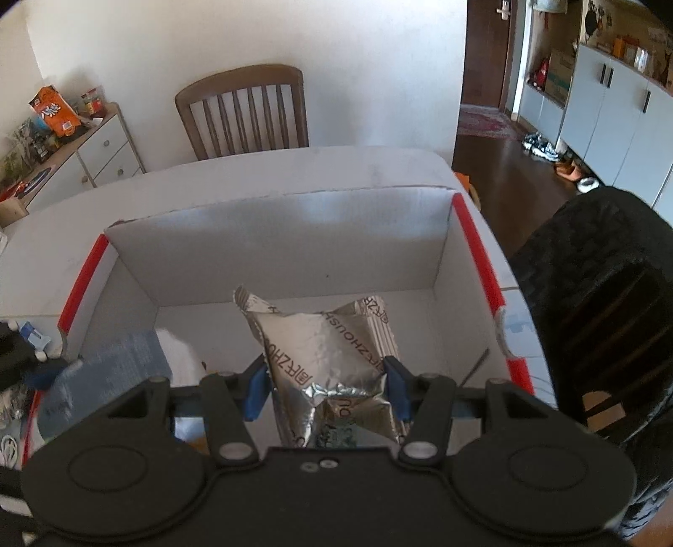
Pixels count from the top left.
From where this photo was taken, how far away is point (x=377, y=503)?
Looks like 1.7 in.
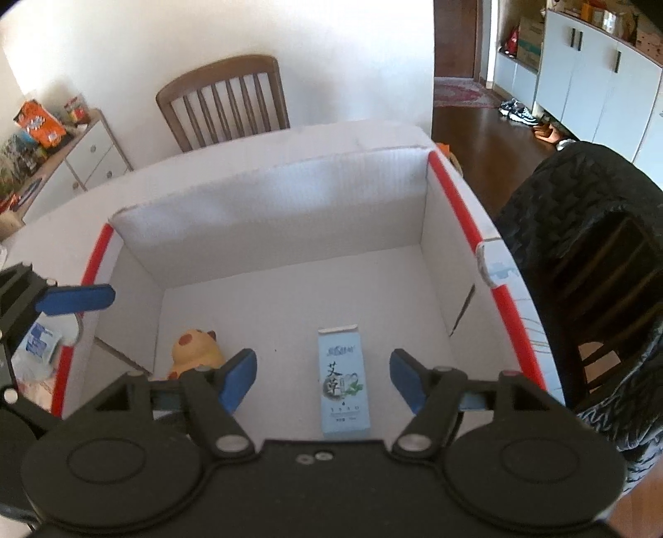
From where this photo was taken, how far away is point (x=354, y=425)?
Looks like 6.9 in.
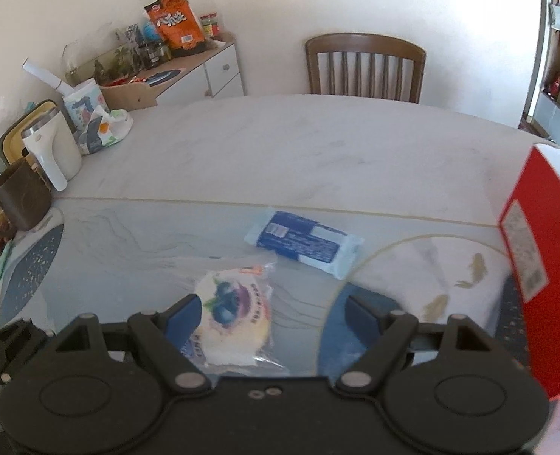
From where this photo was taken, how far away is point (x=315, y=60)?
Looks like 36.3 in.
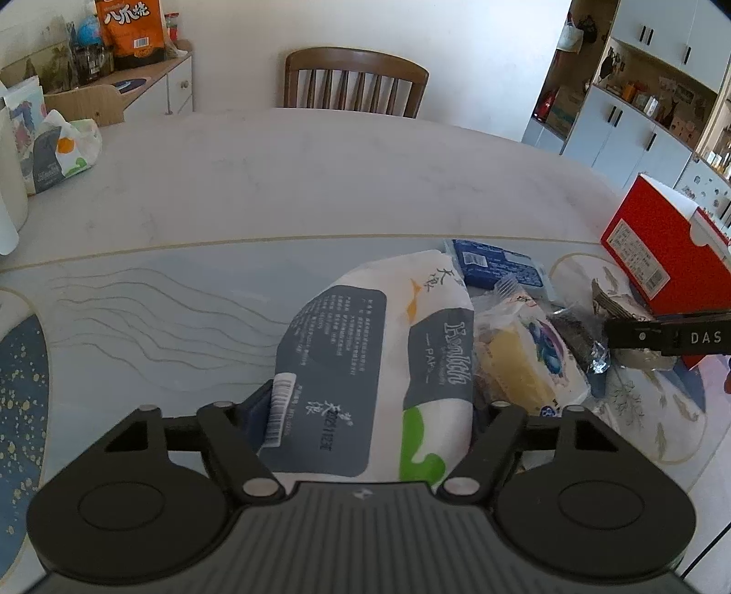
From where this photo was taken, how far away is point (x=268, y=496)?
Looks like 2.2 in.
